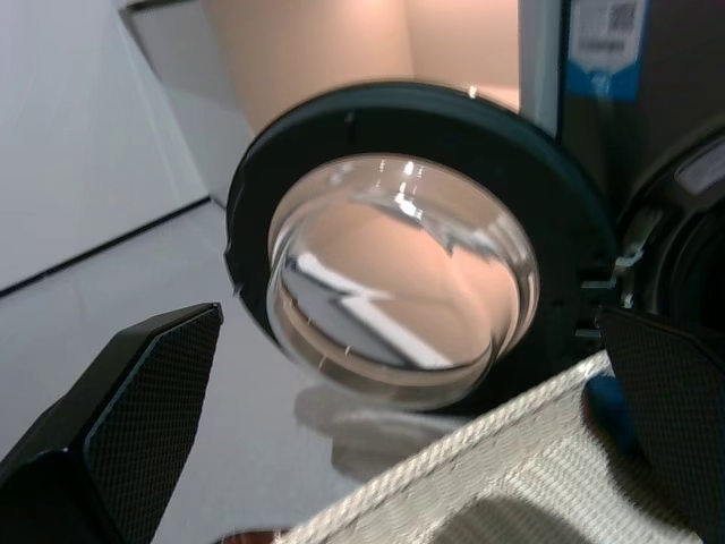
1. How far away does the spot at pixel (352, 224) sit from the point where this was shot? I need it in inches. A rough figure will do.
Around 15 in.
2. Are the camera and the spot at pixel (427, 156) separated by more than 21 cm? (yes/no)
Yes
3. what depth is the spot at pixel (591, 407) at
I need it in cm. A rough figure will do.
Somewhere near 39 cm.
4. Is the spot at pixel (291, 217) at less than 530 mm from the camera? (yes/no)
Yes
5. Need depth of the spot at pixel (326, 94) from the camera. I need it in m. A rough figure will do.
0.37 m or so.
